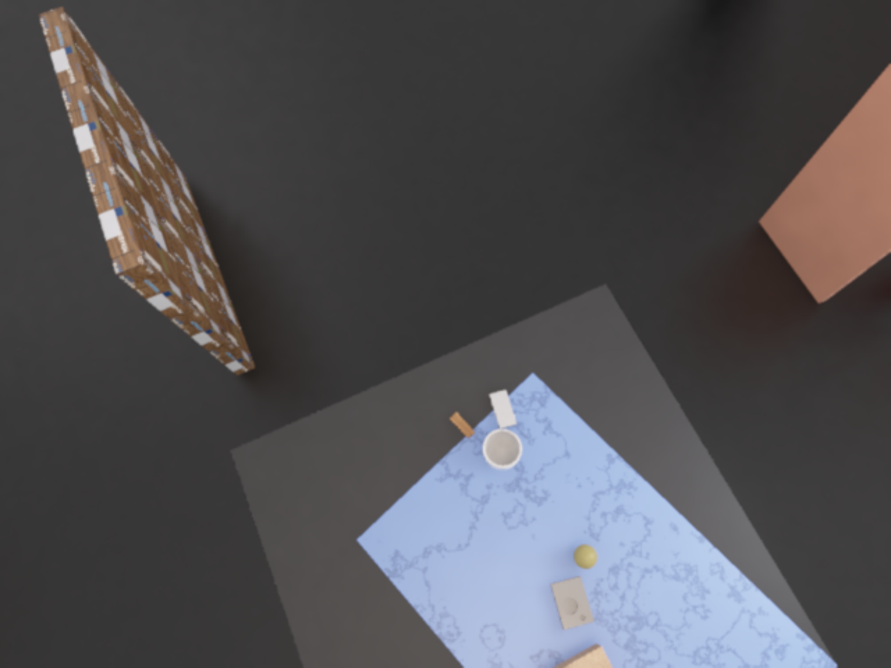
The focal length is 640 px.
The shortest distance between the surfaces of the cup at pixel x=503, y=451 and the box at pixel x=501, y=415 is 11 millimeters.
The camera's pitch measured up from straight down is 20°.
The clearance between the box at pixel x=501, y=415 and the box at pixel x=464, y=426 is 45 millimeters.
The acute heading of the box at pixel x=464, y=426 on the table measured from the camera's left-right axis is 48°.
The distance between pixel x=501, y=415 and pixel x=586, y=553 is 273 millimeters.
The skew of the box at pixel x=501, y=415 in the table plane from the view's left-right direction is 75°.
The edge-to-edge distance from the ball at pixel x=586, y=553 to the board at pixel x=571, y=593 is 13 millimeters.
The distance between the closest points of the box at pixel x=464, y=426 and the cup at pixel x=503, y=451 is 28 millimeters.
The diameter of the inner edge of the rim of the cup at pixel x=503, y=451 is 61 millimeters.
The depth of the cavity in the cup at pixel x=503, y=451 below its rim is 44 millimeters.
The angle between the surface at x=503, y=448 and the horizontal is 0°.
